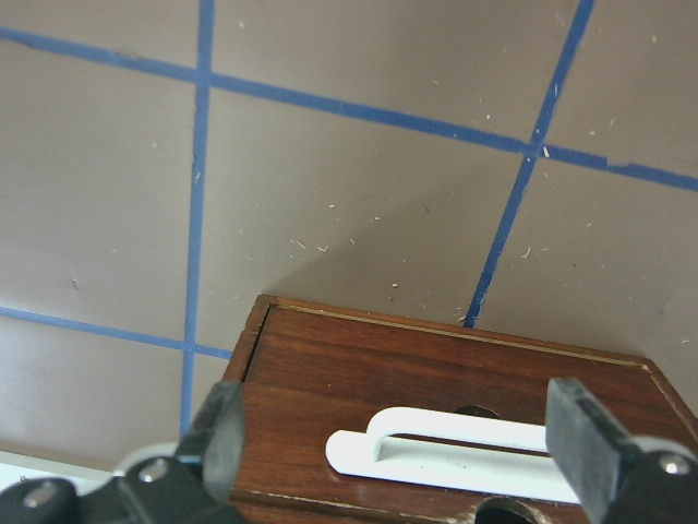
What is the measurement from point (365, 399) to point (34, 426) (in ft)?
1.280

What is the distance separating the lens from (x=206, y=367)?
18.70 inches

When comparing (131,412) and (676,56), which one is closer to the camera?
(676,56)

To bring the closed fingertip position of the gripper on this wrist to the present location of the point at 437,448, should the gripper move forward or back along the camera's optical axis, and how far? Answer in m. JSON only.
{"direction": "forward", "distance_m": 0.156}

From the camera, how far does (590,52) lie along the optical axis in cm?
33.6

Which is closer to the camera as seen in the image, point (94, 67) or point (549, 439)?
point (549, 439)

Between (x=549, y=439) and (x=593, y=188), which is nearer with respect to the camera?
(x=549, y=439)

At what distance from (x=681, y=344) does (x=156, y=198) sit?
455 millimetres

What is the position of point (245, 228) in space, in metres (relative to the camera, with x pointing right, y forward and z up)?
(-0.089, 0.408, 0.026)

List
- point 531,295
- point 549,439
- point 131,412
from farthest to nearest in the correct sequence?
1. point 131,412
2. point 531,295
3. point 549,439

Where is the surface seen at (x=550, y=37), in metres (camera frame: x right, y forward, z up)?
(0.126, 0.333, 0.146)

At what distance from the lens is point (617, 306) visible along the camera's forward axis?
42.4 centimetres

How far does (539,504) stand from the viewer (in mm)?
305

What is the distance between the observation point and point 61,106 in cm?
37.1

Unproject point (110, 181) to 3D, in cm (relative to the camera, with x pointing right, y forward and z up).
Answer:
(-19.2, 39.6, 6.1)

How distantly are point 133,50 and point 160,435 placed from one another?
1.202 ft

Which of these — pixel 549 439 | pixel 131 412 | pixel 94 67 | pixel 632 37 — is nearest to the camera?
pixel 549 439

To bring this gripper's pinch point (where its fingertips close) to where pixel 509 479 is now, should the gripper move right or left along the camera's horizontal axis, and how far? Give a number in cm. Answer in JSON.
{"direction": "right", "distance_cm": 8.0}

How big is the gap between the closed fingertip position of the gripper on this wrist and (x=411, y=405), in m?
0.199

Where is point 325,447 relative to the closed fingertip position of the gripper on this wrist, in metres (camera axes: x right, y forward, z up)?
(-0.031, 0.150, -0.074)

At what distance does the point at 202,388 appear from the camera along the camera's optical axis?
487 mm

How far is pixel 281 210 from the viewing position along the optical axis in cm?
39.9

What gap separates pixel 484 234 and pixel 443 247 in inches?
1.32

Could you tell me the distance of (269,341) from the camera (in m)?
0.380

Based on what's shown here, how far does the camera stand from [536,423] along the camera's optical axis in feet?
1.171

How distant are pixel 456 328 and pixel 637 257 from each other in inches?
6.03

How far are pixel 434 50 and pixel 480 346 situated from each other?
232 mm
